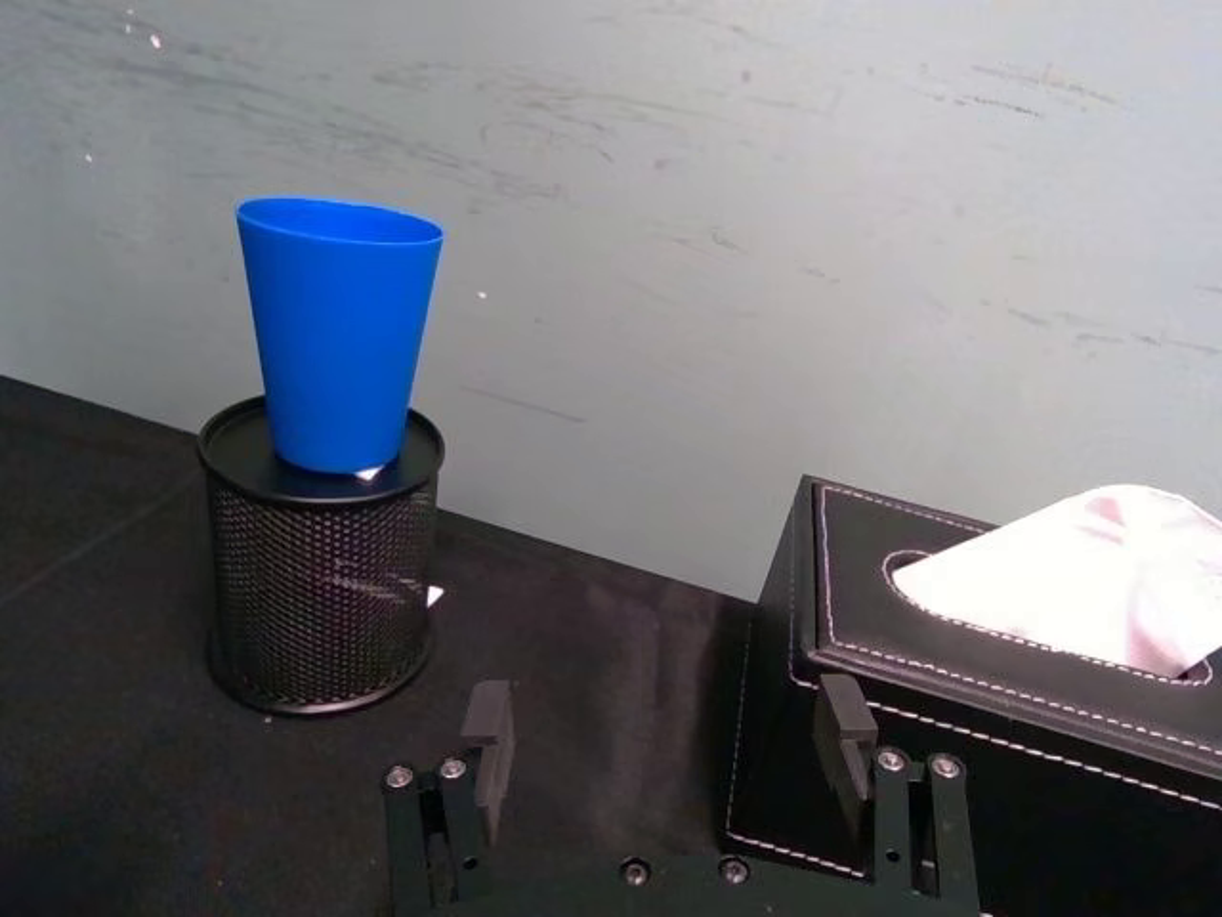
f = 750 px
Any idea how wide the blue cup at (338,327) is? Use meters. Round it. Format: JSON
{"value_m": 0.05}
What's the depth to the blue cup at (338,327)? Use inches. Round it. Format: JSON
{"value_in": 9}
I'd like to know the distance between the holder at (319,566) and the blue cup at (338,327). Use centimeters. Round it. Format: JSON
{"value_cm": 8}
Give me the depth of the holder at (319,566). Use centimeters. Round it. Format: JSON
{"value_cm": 25}
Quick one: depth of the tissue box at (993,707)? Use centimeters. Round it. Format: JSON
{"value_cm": 22}
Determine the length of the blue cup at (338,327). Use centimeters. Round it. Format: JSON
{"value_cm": 9}
